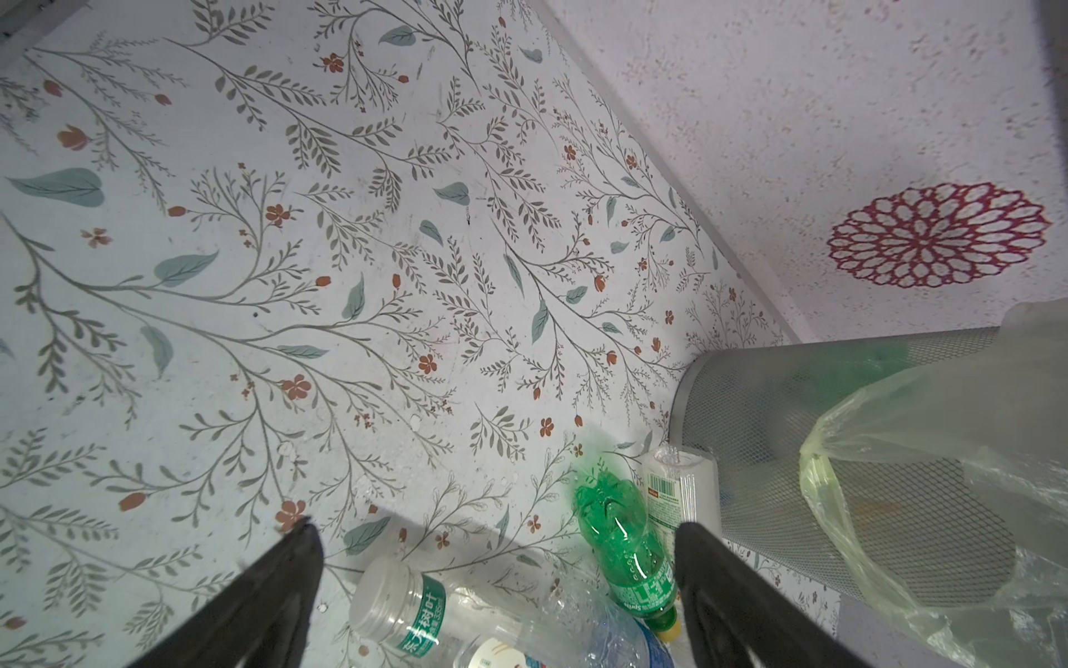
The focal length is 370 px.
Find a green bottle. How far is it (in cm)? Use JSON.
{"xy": [609, 506], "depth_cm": 31.8}
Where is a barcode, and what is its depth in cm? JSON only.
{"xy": [665, 488], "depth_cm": 36.1}
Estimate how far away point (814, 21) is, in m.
0.326
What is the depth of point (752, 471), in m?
0.354
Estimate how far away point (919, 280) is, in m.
0.486
